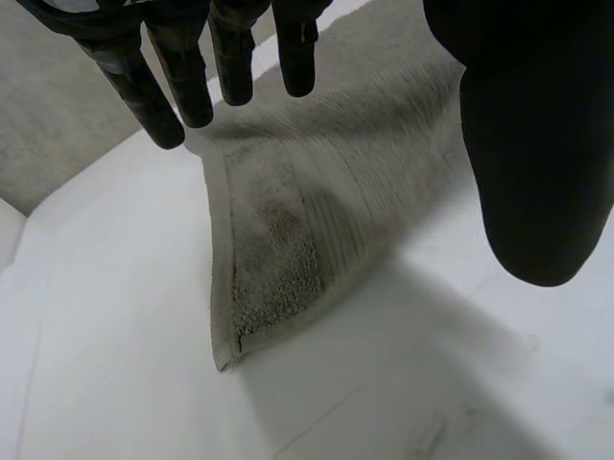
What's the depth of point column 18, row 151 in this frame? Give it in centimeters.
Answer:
51 cm from the camera.
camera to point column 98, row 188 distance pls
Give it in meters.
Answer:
Approximately 0.47 m.
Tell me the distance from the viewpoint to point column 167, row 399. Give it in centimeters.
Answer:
It's roughly 19 cm from the lens.
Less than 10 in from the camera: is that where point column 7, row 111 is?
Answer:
No.
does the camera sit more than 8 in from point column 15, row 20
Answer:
Yes.
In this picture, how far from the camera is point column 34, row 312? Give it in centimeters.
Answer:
Point column 34, row 312 sits about 32 cm away.
